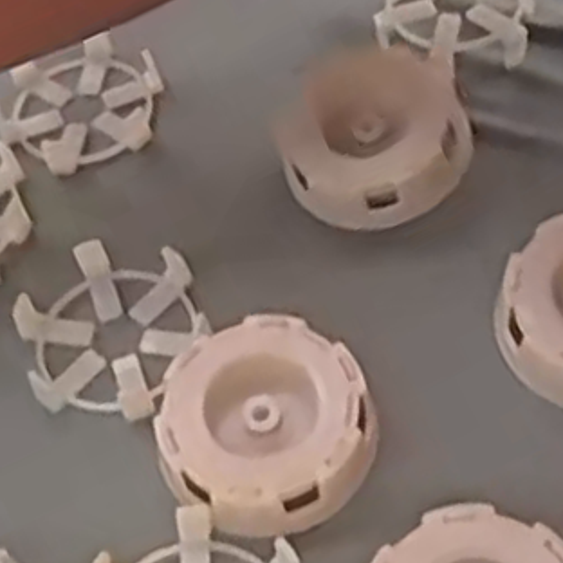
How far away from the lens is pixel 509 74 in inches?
16.03

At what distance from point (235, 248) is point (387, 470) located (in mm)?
99

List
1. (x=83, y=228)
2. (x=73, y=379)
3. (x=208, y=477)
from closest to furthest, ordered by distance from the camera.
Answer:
(x=208, y=477), (x=73, y=379), (x=83, y=228)

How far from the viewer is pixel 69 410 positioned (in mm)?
353

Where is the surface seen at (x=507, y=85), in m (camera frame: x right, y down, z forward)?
(0.083, -0.072, 0.406)

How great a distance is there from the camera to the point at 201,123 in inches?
16.38

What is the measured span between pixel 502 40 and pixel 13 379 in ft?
0.682

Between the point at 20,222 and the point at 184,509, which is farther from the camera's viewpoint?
the point at 20,222

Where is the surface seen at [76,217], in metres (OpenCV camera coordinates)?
(-0.072, -0.023, 0.398)

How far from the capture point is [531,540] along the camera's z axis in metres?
0.290

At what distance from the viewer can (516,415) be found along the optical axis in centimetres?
33.6

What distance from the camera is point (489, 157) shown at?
39.0 cm

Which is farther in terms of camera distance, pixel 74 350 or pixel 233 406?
pixel 74 350

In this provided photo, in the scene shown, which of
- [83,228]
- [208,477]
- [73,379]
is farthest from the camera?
[83,228]

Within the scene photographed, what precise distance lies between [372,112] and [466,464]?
0.126 metres

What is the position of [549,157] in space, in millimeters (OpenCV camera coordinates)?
(95, -44, 389)

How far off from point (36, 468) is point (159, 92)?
152 millimetres

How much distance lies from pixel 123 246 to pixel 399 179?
0.101m

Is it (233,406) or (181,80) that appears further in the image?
(181,80)

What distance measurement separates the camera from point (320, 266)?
0.374 metres

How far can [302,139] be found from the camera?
385mm

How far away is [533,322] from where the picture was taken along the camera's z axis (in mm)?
328

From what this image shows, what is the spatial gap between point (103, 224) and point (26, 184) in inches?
1.30
